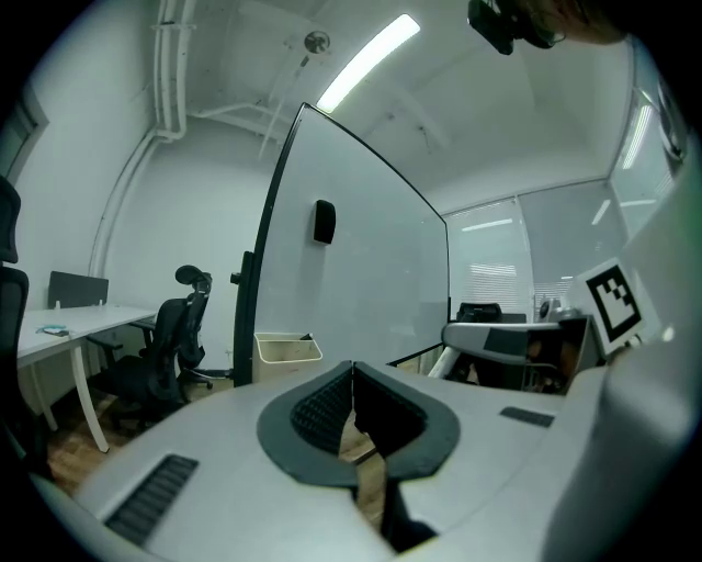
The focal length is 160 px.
Prompt: What's the z-distance of pixel x=432, y=147 from the camera? Tell me briefly.
Response: Depth: 209.7 centimeters.

Prompt: How much farther from the viewer is pixel x=392, y=214 than pixel x=235, y=329? Tell me briefly.
Response: Looks like 36.2 centimeters.

Prompt: Identify whichever of pixel x=392, y=389 and pixel x=410, y=171 lies farther from the camera. Tell me briefly.
Response: Looks like pixel x=410, y=171.

Prompt: Which has the larger depth value, pixel x=222, y=194 or pixel x=275, y=401? Answer in a sentence.
Response: Pixel x=222, y=194 sits farther back.

